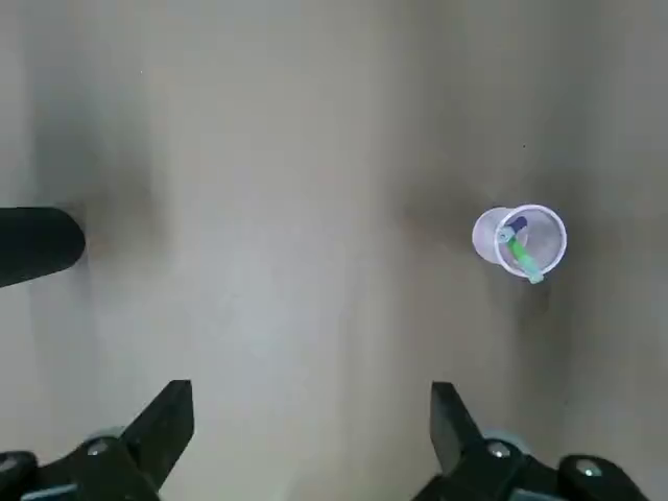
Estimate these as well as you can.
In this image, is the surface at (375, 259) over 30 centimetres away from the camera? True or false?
true
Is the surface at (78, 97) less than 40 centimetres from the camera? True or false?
false
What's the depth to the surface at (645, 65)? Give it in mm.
Looks like 562 millimetres.
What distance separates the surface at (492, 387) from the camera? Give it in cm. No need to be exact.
Depth: 62 centimetres.
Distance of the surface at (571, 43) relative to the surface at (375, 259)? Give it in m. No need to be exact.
It comes to 0.41 metres.
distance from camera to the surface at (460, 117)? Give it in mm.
About 572 millimetres.
